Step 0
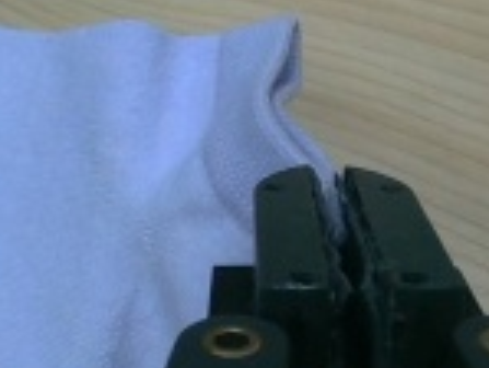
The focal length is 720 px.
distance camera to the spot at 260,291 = 7.7 cm.
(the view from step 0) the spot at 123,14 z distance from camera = 21.5 cm.
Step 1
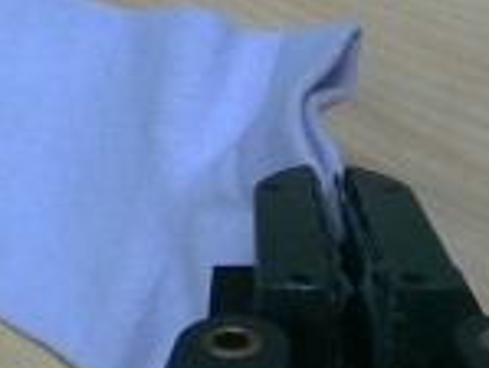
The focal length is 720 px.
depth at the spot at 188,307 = 14.2 cm.
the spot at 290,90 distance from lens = 13.8 cm.
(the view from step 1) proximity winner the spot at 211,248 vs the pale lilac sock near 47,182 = The spot at 211,248.
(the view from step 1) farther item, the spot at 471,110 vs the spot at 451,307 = The spot at 471,110.
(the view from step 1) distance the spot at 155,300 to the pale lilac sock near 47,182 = 4.9 cm.
